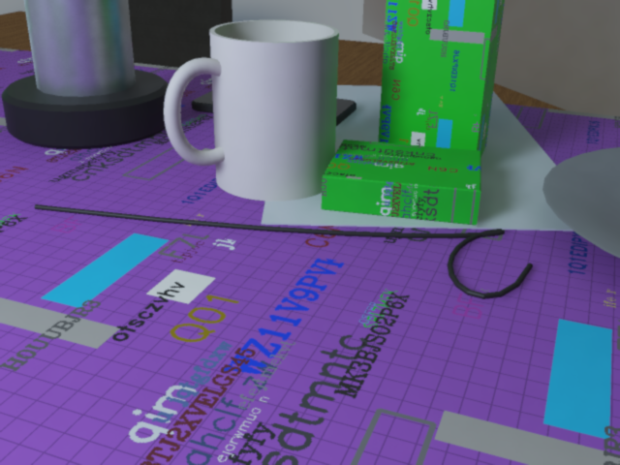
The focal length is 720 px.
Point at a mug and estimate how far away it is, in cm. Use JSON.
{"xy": [264, 108], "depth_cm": 43.7}
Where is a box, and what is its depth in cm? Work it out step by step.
Pixel: (404, 181)
Opposite edges: (324, 175), (479, 188)
Size in pixels = sqrt((479 - 324)^2 + (188 - 175)^2) = 156 px
Physical size ≈ 9.4 cm
Distance from the camera = focal length * physical size / size in pixels = 720 * 9.4 / 156 = 43.4 cm
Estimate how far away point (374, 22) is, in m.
5.195
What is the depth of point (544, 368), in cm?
30.6
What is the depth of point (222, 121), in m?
0.457
